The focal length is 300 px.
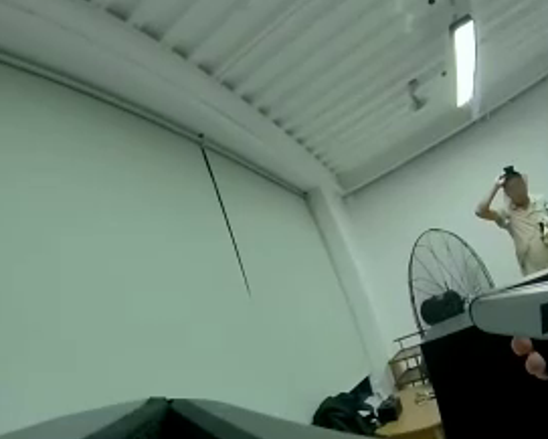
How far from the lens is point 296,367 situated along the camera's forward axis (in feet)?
5.630

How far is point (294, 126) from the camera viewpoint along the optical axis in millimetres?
2814

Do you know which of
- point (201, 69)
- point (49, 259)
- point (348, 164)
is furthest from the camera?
point (348, 164)

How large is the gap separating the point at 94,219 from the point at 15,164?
345 millimetres

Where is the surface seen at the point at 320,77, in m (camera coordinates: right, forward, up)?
(0.397, 2.396, 1.082)

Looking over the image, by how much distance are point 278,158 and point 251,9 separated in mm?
1224

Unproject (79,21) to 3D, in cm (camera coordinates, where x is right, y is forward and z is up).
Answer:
(-79.4, 108.9, 95.2)

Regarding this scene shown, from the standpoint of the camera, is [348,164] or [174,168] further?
[348,164]

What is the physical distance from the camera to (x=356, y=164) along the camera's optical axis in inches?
154.29

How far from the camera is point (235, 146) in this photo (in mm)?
2254

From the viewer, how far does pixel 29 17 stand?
888 millimetres

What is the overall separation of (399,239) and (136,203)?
3290 millimetres

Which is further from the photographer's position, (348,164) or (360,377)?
(348,164)

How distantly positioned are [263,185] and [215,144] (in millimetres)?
615

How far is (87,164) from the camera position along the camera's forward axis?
3.485 ft

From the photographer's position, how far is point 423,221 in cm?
372.6

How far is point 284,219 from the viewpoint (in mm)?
2583

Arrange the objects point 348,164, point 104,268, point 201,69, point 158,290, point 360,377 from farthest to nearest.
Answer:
point 348,164 → point 360,377 → point 201,69 → point 158,290 → point 104,268

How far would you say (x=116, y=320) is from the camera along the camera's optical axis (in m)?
0.858

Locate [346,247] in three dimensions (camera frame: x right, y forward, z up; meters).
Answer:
(0.727, 3.180, -0.272)

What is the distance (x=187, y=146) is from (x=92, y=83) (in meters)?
0.682

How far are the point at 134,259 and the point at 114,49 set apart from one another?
104.7 cm

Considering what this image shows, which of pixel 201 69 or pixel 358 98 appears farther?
pixel 358 98
